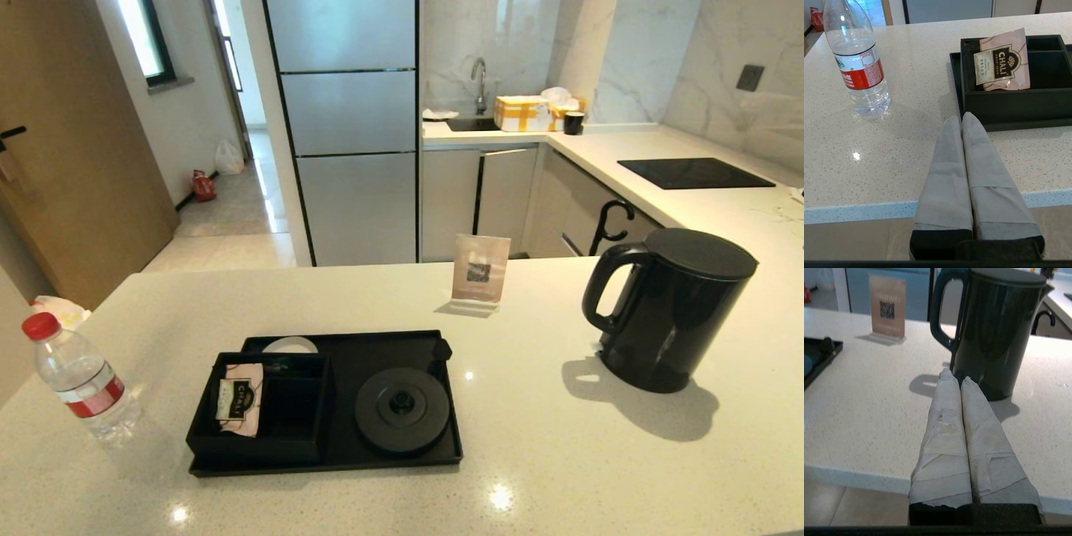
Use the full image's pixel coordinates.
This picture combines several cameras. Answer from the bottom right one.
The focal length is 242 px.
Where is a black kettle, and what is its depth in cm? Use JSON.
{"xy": [994, 331], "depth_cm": 40.3}
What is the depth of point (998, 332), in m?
0.40
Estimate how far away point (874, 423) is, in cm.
40.4
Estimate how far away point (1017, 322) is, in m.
0.39
